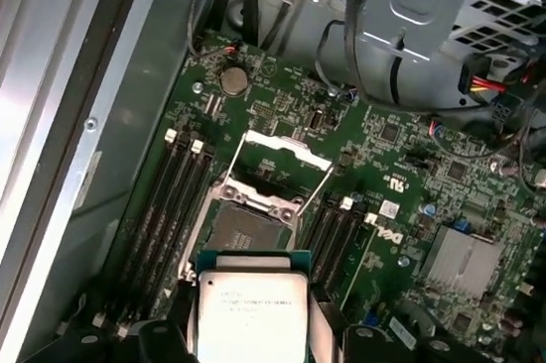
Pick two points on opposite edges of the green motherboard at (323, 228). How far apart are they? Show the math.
Real size ≈ 30.8 cm
Endpoints: (142, 168), (521, 294)
Apparent size = √((521 − 142)² + (294 − 168)²) = 399 px
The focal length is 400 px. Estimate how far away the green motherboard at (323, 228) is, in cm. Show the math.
Distance = focal length × real size / apparent size = 400 × 30.8 / 399 = 30.9 cm
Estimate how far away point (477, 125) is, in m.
0.308
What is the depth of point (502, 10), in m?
0.236
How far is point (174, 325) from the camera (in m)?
0.111
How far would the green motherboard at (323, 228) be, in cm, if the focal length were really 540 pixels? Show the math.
Distance = focal length × real size / apparent size = 540 × 30.8 / 399 = 41.7 cm
